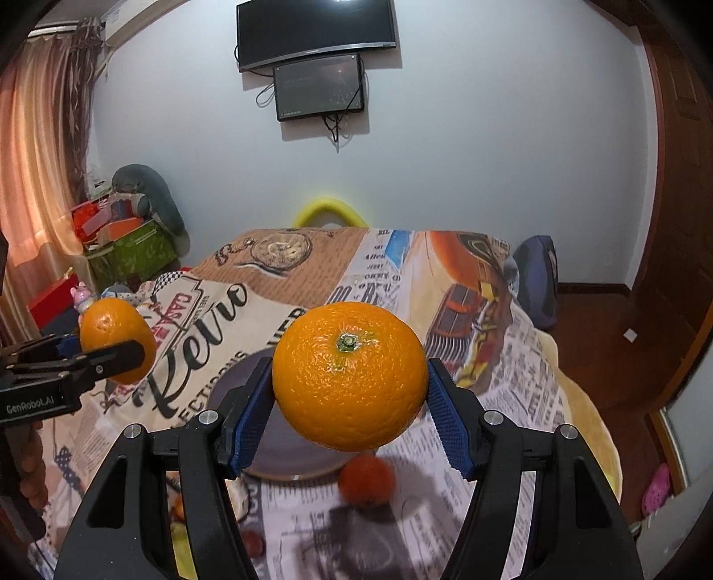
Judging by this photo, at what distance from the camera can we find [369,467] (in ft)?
0.610

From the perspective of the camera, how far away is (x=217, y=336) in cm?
38.7

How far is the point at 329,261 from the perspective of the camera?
0.543 m

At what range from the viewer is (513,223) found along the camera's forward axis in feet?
3.930

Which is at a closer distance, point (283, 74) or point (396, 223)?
point (283, 74)

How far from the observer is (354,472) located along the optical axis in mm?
185

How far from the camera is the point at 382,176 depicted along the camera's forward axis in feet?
3.876

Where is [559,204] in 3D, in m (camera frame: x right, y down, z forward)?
(1.127, -0.485, 1.087)

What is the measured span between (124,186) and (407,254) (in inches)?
64.53

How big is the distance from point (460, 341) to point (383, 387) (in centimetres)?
29.6

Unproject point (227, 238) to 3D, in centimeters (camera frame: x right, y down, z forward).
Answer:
(-67.7, -32.5, 143.1)

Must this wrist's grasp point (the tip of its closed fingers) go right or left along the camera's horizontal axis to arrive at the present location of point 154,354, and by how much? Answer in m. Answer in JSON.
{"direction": "left", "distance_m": 0.137}

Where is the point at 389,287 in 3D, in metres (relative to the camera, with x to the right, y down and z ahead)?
(0.067, -0.013, 0.448)

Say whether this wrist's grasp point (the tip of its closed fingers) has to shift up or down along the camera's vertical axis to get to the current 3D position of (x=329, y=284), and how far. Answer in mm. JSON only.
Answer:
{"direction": "up", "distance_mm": 56}

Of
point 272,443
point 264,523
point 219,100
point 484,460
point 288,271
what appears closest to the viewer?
point 484,460

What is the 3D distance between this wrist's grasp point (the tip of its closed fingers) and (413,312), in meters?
0.272

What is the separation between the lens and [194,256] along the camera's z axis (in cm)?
152.0

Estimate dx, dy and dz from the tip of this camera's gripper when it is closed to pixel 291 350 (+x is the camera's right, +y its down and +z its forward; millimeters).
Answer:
(-22, -17, -31)

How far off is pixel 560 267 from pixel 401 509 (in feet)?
5.473

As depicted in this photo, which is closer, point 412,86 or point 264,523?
point 264,523

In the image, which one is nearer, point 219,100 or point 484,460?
point 484,460

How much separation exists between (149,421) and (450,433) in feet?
1.140

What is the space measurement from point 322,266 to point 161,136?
4.812ft

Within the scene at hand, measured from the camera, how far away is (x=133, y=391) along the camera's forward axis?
28.0cm

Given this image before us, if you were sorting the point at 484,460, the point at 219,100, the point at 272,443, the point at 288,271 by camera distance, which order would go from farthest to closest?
the point at 219,100, the point at 288,271, the point at 272,443, the point at 484,460

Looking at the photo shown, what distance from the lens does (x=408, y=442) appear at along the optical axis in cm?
23.3

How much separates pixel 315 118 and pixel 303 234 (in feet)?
2.625
